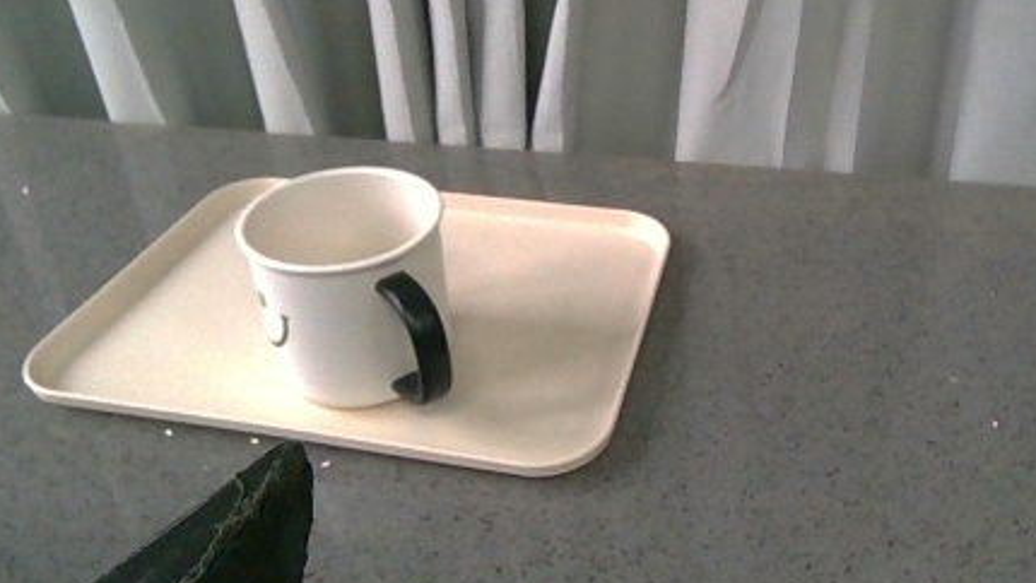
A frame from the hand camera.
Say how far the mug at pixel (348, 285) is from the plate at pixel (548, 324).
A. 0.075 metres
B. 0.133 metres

B

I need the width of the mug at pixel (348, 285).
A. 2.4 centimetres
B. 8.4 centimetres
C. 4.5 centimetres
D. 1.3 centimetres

B

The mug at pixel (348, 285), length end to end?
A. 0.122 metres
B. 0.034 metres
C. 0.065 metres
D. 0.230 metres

A

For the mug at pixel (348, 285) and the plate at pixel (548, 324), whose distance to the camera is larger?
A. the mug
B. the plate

B

